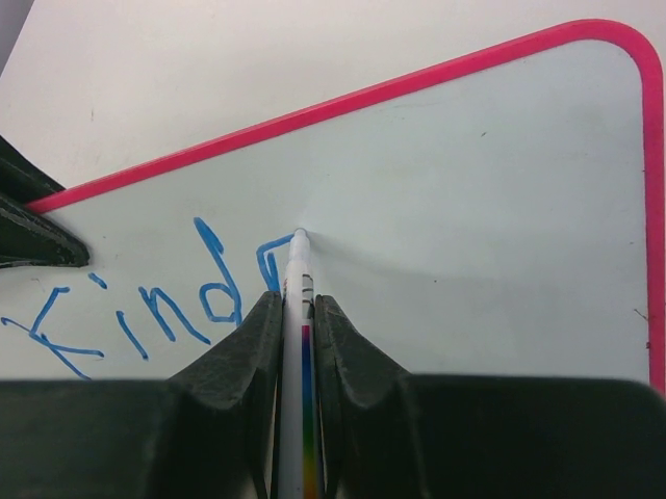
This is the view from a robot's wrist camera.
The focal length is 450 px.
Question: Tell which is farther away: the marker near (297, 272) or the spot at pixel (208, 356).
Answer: marker near (297, 272)

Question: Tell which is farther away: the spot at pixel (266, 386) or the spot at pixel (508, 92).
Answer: spot at pixel (508, 92)

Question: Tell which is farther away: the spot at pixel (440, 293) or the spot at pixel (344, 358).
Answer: spot at pixel (440, 293)

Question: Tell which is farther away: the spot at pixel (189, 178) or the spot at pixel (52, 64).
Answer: spot at pixel (52, 64)

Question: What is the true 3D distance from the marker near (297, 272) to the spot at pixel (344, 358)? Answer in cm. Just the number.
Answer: 6.8

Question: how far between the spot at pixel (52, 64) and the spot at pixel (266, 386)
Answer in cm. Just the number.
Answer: 64.1

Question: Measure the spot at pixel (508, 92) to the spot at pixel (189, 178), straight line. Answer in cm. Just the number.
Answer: 12.2

